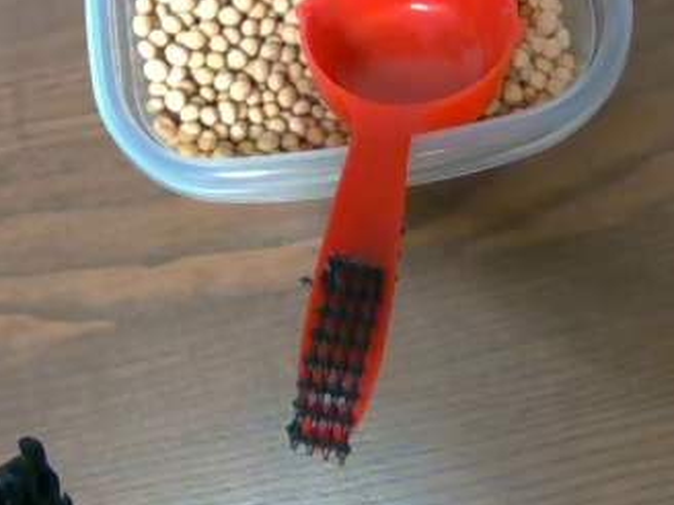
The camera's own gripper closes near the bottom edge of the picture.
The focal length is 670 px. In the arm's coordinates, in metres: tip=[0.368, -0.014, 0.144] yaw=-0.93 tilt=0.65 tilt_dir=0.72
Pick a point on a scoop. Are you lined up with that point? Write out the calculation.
Scoop: pixel (412, 27)
Spot straight below the gripper: (397, 438)
Offset right in the picture: about 0.006 m
Offset up in the picture: about 0.132 m
Picture right, in the arm's axes = (cos(yaw), sin(yaw)) = (cos(-0.93), sin(-0.93)) = (0.598, -0.802)
Picture up, in the arm's axes = (-sin(yaw), cos(yaw)) = (0.802, 0.598)
Move = offset right * picture right + offset up * picture up = 0.006 * (0.598, -0.802) + 0.132 * (0.802, 0.598) = (0.109, 0.074) m
Goal = tip + move = (0.368, -0.014) + (0.109, 0.074) = (0.477, 0.060) m
Distance to move = sqrt(0.109^2 + 0.074^2) = 0.132 m
Lined up (within 0.02 m)? 0.132 >= 0.02, so no
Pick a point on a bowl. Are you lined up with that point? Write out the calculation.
Bowl: pixel (292, 175)
Spot straight below the gripper: (397, 438)
Offset right in the picture: about -0.028 m
Offset up in the picture: about 0.077 m
Picture right, in the arm's axes = (cos(yaw), sin(yaw)) = (cos(-0.93), sin(-0.93)) = (0.598, -0.802)
Picture up, in the arm's axes = (-sin(yaw), cos(yaw)) = (0.802, 0.598)
Move = offset right * picture right + offset up * picture up = -0.028 * (0.598, -0.802) + 0.077 * (0.802, 0.598) = (0.045, 0.069) m
Goal = tip + move = (0.368, -0.014) + (0.045, 0.069) = (0.413, 0.055) m
Distance to move = sqrt(0.045^2 + 0.069^2) = 0.082 m
Lined up (within 0.02 m)? 0.082 >= 0.02, so no
